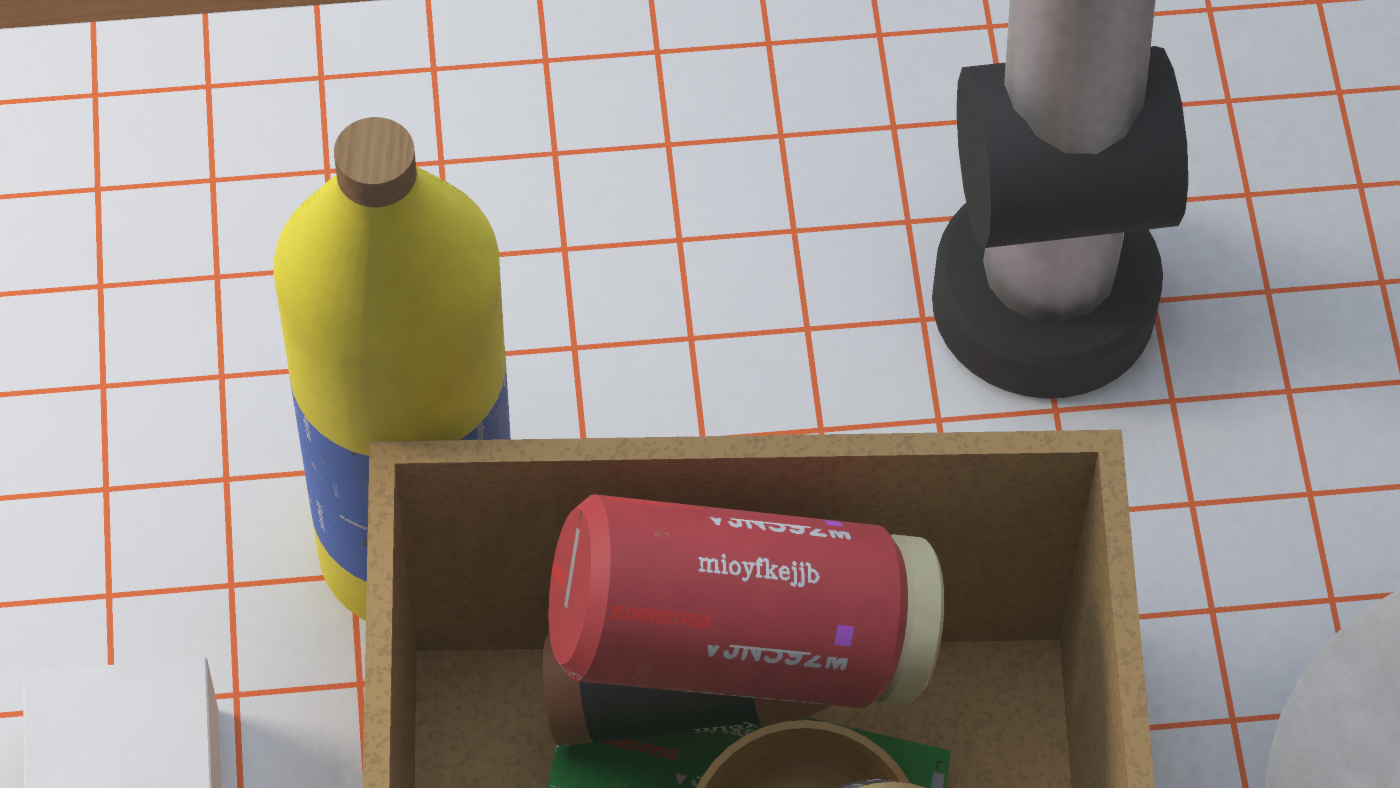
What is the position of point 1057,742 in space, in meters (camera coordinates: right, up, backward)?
(0.153, -0.150, -1.648)

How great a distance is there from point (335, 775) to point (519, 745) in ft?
0.261

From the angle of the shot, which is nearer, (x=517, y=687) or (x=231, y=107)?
(x=517, y=687)

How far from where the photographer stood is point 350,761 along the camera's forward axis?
64.67 inches

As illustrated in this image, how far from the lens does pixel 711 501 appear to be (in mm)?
1556

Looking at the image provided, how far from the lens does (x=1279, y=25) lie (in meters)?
1.843

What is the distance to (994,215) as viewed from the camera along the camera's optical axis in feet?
5.309

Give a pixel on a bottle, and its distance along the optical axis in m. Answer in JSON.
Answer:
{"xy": [385, 329], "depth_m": 1.466}

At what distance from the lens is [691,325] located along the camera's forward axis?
5.757 ft

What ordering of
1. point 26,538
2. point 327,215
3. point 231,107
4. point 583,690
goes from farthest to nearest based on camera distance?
point 231,107 → point 26,538 → point 583,690 → point 327,215

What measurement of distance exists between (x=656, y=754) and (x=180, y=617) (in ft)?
0.746

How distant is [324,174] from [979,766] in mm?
423

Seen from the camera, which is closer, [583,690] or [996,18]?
[583,690]

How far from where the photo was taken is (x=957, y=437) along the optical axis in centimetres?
153.1

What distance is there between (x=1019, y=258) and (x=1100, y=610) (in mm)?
212

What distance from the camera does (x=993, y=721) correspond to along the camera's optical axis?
1.653 m

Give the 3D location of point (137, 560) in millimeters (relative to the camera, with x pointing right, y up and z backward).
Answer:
(-248, -73, -1690)

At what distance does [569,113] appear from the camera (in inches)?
71.37
